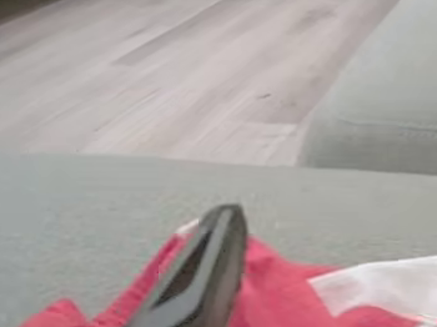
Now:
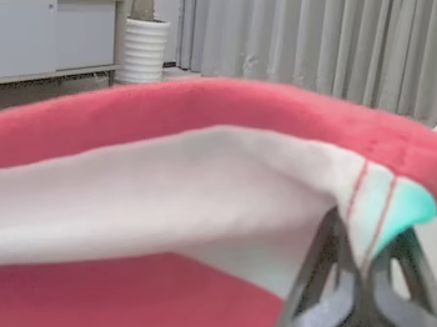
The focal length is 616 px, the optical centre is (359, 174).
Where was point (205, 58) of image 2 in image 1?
out of view
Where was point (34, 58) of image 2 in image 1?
out of view
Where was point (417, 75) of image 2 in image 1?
out of view
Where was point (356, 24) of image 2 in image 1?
out of view
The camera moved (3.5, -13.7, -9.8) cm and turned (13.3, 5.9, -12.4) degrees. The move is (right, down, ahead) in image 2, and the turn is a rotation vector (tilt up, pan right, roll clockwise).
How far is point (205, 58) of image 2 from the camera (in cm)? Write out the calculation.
In image 1: out of view, so can't triangulate
Depth ≈ 405.9 cm
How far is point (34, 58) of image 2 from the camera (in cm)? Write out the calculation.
In image 1: out of view, so can't triangulate
Depth ≈ 256.9 cm
